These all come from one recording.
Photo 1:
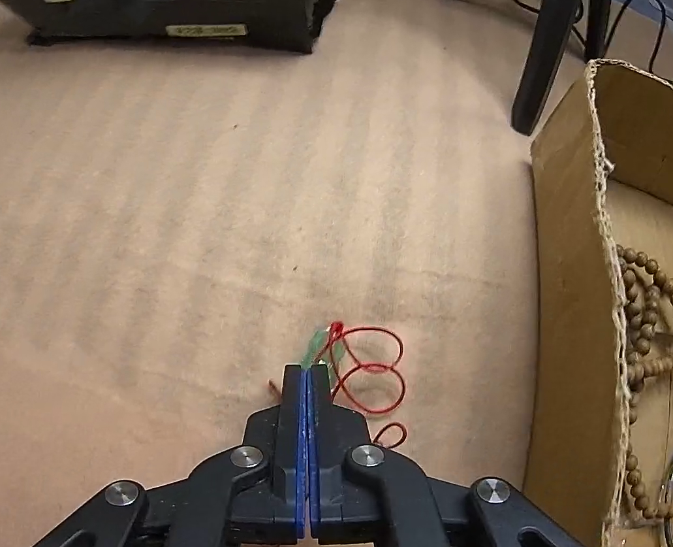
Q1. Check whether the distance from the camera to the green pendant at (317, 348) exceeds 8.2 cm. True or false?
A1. True

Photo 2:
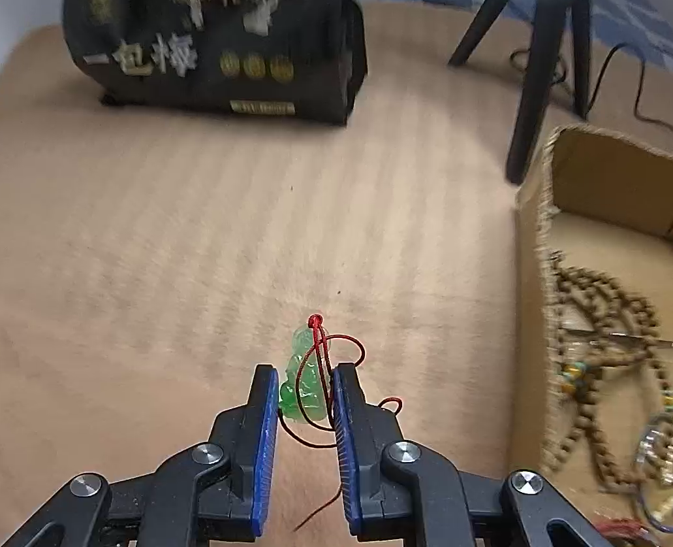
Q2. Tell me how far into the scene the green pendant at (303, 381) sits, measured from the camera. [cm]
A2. Looks like 12.2 cm.

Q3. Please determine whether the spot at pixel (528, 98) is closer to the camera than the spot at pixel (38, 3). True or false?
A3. True

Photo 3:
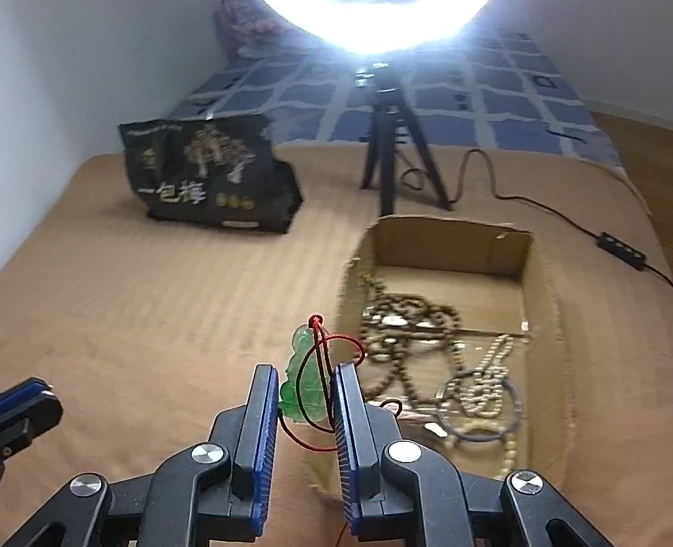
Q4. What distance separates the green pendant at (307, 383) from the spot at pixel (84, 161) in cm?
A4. I get 78.1 cm.

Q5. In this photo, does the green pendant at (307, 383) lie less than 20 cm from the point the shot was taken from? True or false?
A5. True

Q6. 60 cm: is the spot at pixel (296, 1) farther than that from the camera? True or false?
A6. False

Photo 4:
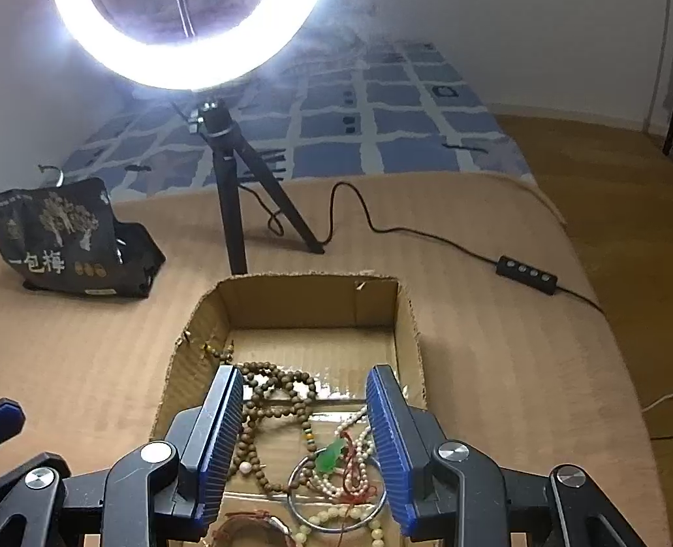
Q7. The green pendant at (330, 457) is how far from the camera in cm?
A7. The green pendant at (330, 457) sits about 26.5 cm away.

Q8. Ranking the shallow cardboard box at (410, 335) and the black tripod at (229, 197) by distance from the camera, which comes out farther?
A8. the black tripod

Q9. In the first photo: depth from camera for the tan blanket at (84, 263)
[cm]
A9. I'd say 13.9 cm.

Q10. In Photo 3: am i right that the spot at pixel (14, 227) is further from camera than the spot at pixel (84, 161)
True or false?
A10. False

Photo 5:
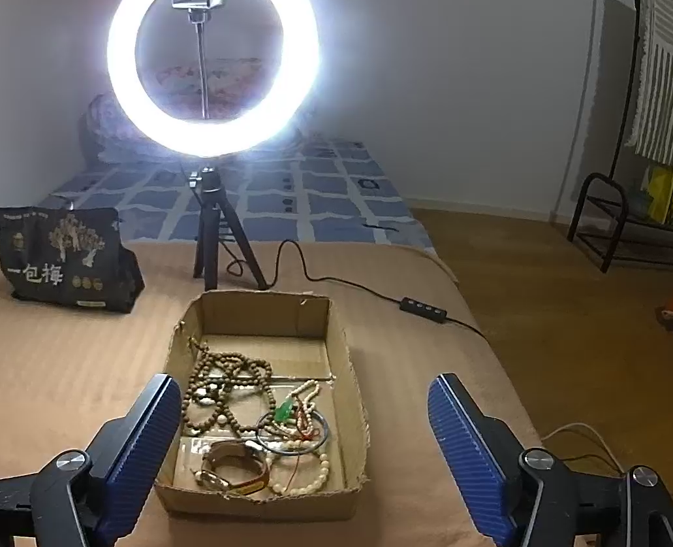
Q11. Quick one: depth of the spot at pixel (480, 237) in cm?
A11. Approximately 169.1 cm.

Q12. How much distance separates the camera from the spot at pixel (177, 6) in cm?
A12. Roughly 35.5 cm.

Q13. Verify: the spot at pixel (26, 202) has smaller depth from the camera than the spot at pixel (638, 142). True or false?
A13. True

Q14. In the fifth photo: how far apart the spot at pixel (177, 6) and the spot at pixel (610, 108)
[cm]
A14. Roughly 220.6 cm in a straight line.

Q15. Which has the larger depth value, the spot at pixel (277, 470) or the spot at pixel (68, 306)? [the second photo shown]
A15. Farther: the spot at pixel (68, 306)

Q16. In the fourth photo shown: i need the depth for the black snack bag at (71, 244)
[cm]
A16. 38.0 cm, roughly.

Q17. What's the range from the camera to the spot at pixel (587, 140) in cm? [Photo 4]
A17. Estimated at 135.2 cm.

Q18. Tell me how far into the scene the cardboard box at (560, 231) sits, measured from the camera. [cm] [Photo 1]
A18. Around 12.1 cm.

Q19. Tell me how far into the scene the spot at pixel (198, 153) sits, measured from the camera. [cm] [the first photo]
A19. 16.0 cm.

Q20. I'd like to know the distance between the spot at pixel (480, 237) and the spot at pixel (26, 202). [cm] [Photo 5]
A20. ~169.1 cm

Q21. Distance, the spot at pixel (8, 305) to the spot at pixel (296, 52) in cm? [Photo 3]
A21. It comes to 99.5 cm.

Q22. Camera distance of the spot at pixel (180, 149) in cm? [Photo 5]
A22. 44.4 cm from the camera.

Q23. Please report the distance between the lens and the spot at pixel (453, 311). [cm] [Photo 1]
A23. 14.0 cm from the camera.

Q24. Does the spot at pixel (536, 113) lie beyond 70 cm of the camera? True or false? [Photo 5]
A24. True

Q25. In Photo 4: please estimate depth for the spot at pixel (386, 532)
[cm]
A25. 22.5 cm or so.

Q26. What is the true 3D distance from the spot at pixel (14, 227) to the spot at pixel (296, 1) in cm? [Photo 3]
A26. 58.5 cm

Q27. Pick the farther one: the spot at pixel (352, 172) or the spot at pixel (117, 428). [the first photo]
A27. The spot at pixel (352, 172) is deeper.

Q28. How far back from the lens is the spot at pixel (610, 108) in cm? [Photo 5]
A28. 167.2 cm.

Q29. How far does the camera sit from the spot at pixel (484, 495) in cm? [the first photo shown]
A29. Its depth is about 6.8 cm.

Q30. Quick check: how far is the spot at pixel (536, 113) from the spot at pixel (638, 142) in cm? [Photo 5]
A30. Approximately 53.7 cm.

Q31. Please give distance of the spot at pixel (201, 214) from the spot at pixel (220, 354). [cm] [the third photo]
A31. About 20.7 cm apart.

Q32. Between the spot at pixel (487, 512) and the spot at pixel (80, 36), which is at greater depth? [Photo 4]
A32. My answer is the spot at pixel (80, 36).

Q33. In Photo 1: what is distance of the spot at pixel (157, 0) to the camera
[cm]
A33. It's roughly 16.1 cm from the lens.

